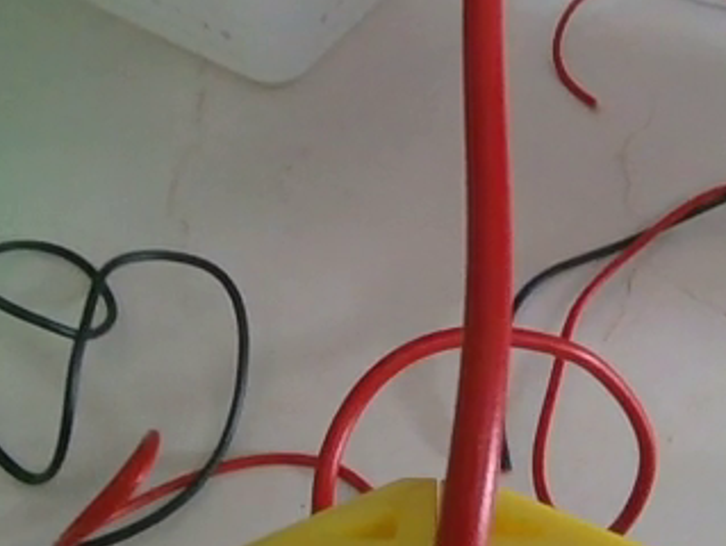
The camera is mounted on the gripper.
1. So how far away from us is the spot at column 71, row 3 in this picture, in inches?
The depth is 15.2 in.
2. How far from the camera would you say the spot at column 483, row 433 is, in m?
Its depth is about 0.065 m.
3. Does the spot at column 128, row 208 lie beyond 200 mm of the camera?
Yes
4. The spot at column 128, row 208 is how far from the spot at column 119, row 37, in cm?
Around 9.3 cm, point to point.
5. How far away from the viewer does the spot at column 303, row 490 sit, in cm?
Around 26.4 cm.
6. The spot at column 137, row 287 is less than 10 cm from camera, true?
No
